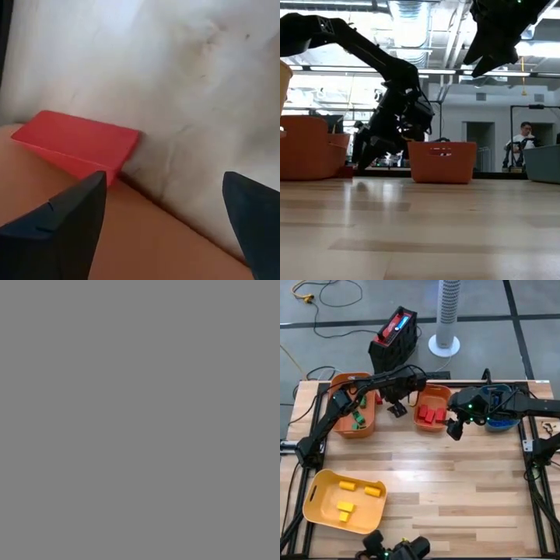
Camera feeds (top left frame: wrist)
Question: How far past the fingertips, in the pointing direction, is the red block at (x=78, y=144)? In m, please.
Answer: 0.026

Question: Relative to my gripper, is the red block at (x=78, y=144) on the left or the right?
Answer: left

